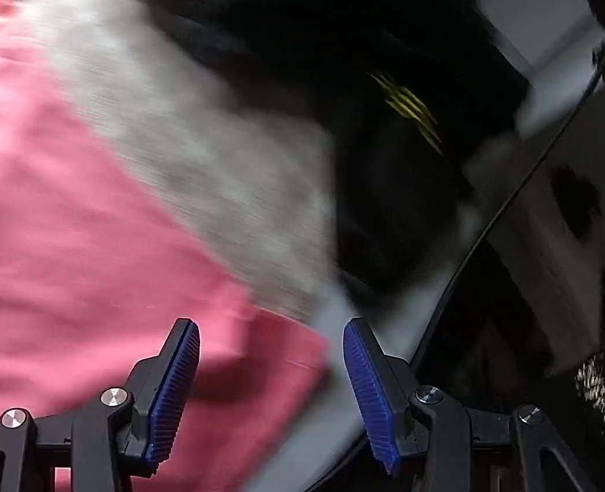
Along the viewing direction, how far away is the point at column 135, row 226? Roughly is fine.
Around 16cm.
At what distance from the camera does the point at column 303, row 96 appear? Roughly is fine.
About 26cm.
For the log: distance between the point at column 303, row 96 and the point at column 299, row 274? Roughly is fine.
approx 14cm
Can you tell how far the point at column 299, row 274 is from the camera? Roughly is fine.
Somewhere near 21cm.
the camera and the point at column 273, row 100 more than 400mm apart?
No.
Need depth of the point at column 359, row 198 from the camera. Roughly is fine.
Approximately 23cm.
